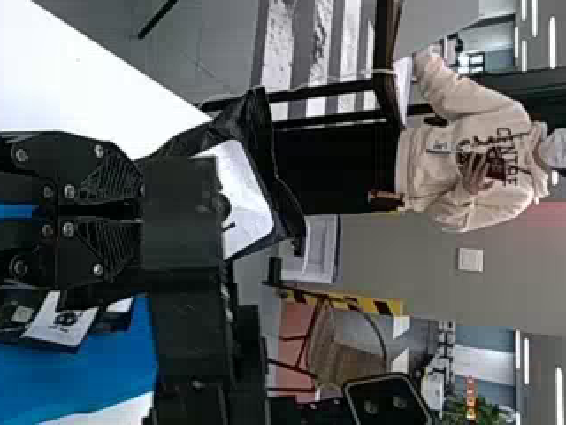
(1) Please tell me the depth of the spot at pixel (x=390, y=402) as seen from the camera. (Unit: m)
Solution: roughly 0.26 m
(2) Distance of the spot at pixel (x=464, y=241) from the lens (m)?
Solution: roughly 2.15 m
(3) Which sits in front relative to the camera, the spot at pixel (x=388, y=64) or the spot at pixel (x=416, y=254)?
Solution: the spot at pixel (x=388, y=64)
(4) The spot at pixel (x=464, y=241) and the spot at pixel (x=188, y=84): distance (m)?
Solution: roughly 1.68 m
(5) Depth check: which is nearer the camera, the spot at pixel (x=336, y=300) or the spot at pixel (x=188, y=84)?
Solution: the spot at pixel (x=188, y=84)
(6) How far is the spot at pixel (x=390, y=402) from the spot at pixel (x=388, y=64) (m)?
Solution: roughly 1.12 m
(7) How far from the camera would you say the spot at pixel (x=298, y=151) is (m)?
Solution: roughly 1.68 m
